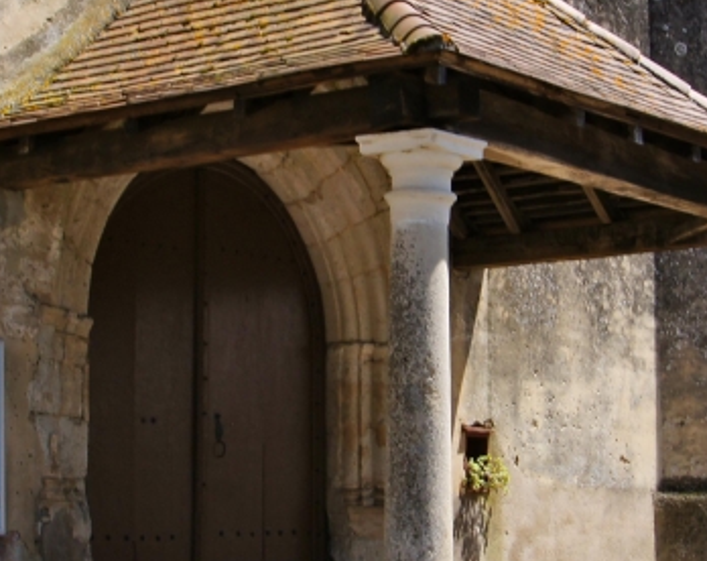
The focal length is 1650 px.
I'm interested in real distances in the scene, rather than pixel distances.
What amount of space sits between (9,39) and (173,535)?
2.81m

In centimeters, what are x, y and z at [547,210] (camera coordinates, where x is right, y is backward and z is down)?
(123, -1045, -45)

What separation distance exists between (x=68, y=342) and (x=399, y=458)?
2.49 m

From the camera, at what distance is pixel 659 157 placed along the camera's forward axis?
8.28 m

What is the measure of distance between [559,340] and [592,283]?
25.0 inches

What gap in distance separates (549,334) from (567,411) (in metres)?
0.59

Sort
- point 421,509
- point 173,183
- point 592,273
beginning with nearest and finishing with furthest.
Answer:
point 421,509
point 173,183
point 592,273

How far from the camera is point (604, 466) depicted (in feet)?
39.6

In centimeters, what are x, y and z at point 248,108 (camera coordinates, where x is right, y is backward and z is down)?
(-46, -743, -76)

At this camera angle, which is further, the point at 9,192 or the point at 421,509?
the point at 9,192

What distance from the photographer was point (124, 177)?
897cm

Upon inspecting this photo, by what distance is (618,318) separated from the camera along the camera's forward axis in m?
12.4

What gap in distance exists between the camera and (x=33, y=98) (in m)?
8.30

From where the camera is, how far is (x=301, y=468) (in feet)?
32.5

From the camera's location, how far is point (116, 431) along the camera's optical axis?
9085 mm

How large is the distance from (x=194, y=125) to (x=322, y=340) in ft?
8.71

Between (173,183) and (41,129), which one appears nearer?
(41,129)

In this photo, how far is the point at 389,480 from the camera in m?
6.83

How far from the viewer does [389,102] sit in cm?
682

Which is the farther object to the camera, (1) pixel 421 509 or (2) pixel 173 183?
(2) pixel 173 183

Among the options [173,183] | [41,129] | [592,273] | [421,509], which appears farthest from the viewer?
[592,273]

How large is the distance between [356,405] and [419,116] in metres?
3.34

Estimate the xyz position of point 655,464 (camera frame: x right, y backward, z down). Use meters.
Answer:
(2.33, -12.59, 1.42)
